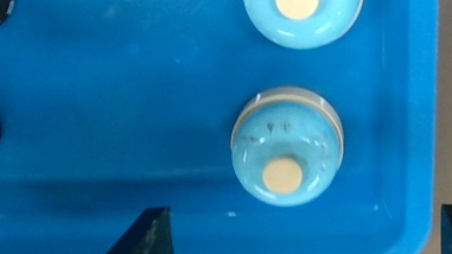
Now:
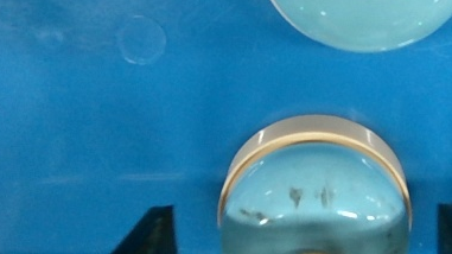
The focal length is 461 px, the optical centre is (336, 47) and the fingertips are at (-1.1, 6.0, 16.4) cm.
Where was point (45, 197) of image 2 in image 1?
[132, 142]
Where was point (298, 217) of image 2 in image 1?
[272, 138]
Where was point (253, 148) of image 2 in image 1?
[249, 106]
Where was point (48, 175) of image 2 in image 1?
[132, 129]
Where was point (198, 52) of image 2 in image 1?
[216, 53]
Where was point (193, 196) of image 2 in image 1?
[217, 137]
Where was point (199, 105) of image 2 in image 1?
[219, 83]
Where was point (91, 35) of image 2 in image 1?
[156, 46]
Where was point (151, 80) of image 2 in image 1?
[190, 70]
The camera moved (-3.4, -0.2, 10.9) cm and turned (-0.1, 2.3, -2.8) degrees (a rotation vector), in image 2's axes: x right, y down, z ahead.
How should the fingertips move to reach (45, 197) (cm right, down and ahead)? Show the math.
Match in image 1: (132, 142)
Lens distortion: small
Corrected for the turn = (132, 142) rotated by (0.1, -2.3, 2.8) degrees = (105, 132)
Parallax in y = 132 - 197 = -65 px
Pixels from centre = 132 - 47 = 85 px
Depth = (focal length * move down - pixels from centre * move ahead) / parallax = (461 * (-0.2) - 85 * 10.9) / (-65) = (-92.2 - 926.5) / (-65) = -1018.7 / (-65) = 15.7 cm
Right of the camera = (x - centre x) * depth / focal length = (45 - 336) * 15.7 / 461 = -9.9 cm
Down from the camera = (y - centre y) * depth / focal length = (197 - 47) * 15.7 / 461 = 5.1 cm
Offset = (right, down, depth) - fingertips = (-9.9, 5.1, 15.7) - (-1.1, 6.0, 16.4) = (-8.8, -0.9, -0.7) cm
Between the fingers? no
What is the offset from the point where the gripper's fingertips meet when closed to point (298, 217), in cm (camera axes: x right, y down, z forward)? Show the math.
Match in image 1: (272, 138)
Lens distortion: small
Corrected for the turn = (272, 138) rotated by (0.1, -2.3, 2.8) degrees = (249, 134)
Parallax in y = 134 - 217 = -83 px
Pixels from centre = 134 - 47 = 87 px
Depth = (focal length * move down - pixels from centre * move ahead) / parallax = (461 * (-0.2) - 87 * 10.9) / (-83) = (-92.2 - 948.3) / (-83) = -1040.5 / (-83) = 12.5 cm
Right of the camera = (x - centre x) * depth / focal length = (298 - 336) * 12.5 / 461 = -1.0 cm
Down from the camera = (y - centre y) * depth / focal length = (217 - 47) * 12.5 / 461 = 4.6 cm
Offset = (right, down, depth) - fingertips = (-1.0, 4.6, 12.5) - (-1.1, 6.0, 16.4) = (0.1, -1.4, -3.9) cm
Between the fingers? maybe
